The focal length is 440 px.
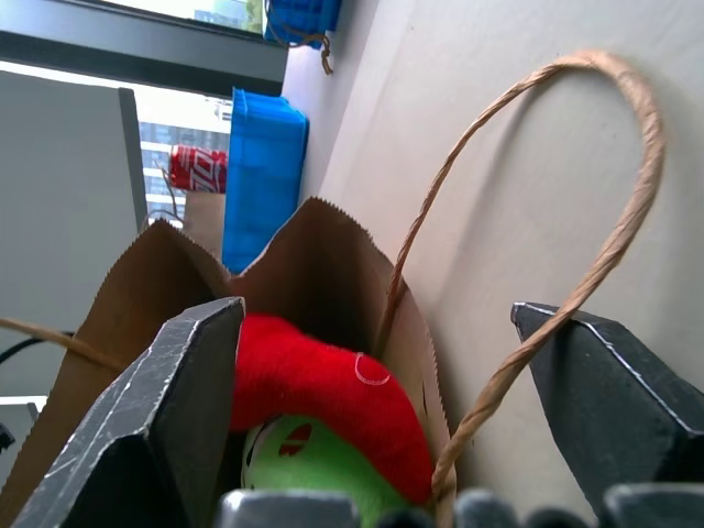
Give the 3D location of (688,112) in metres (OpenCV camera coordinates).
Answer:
(0.064, -0.028, 0.081)

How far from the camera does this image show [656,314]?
88 mm

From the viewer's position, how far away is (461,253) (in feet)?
0.501

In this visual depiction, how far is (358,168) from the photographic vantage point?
0.950 feet

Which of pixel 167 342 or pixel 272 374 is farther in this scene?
pixel 272 374

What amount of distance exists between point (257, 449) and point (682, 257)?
0.432 feet

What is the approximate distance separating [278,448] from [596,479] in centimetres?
9.9

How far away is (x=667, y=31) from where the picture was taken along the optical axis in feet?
0.284

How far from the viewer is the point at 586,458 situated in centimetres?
7.6

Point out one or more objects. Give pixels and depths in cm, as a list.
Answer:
- red chili toy [319, 386]: 13.8 cm
- green toy [303, 468]: 13.7 cm

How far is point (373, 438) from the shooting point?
0.419 ft

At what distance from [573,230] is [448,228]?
58 millimetres

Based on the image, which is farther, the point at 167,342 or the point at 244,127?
the point at 244,127

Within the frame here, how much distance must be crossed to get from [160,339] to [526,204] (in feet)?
0.335

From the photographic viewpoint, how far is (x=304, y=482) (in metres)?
0.134

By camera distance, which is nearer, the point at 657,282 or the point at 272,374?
the point at 657,282

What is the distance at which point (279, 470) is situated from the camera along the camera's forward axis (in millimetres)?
140

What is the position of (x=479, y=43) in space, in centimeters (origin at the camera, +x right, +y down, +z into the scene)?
(4.7, -7.9, 15.4)
